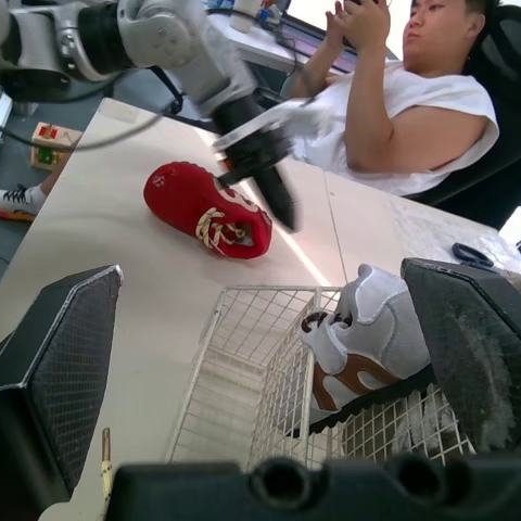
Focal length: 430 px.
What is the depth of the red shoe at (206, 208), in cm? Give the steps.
Real span ≈ 16.1 cm
Edges: (151, 175), (268, 246)
Apparent span = sqrt((268 - 151)^2 + (246 - 175)^2) = 137 px
Depth = focal length * real span / apparent span = 430 * 16.1 / 137 = 50.5 cm
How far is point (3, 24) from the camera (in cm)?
32.4
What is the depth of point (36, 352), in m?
0.064
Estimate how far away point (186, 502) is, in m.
0.044
